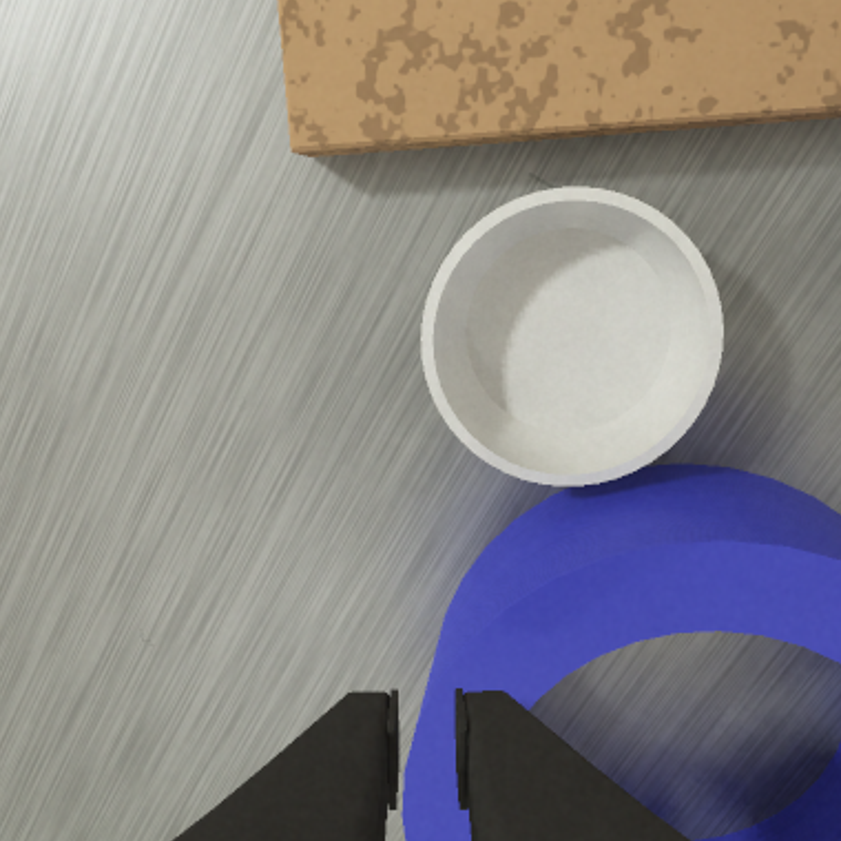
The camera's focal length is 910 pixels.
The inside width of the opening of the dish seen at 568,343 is 49 mm.
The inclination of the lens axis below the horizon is 76°.
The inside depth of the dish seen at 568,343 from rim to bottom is 16 mm.
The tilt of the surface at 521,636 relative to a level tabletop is 0°.
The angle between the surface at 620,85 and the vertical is 90°.
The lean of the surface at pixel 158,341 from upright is 90°.
